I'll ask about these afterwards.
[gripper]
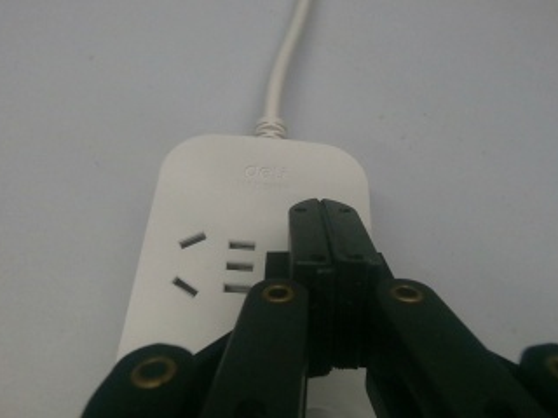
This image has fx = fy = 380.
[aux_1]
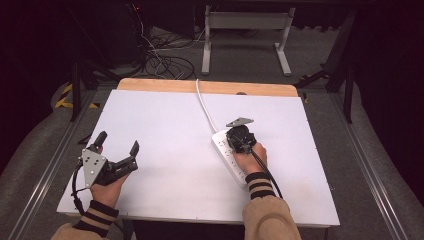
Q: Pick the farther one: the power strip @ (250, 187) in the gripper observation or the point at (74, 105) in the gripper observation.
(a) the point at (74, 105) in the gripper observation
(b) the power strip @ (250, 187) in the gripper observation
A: (a) the point at (74, 105) in the gripper observation
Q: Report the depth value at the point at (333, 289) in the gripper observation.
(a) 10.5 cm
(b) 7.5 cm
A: (b) 7.5 cm
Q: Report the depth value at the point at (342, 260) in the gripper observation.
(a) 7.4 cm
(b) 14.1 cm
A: (a) 7.4 cm
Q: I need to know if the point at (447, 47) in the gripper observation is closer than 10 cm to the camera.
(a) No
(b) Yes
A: (a) No
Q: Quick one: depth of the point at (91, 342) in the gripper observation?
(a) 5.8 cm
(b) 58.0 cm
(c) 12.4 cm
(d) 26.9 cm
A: (c) 12.4 cm
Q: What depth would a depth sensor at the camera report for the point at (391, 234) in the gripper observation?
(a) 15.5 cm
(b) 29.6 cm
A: (a) 15.5 cm
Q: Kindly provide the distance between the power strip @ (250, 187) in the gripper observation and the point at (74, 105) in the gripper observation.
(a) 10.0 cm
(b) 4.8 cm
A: (a) 10.0 cm
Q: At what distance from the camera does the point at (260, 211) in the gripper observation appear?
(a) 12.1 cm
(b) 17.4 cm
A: (a) 12.1 cm
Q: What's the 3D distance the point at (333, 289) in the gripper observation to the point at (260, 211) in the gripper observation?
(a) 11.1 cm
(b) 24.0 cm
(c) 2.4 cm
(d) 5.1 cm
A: (d) 5.1 cm
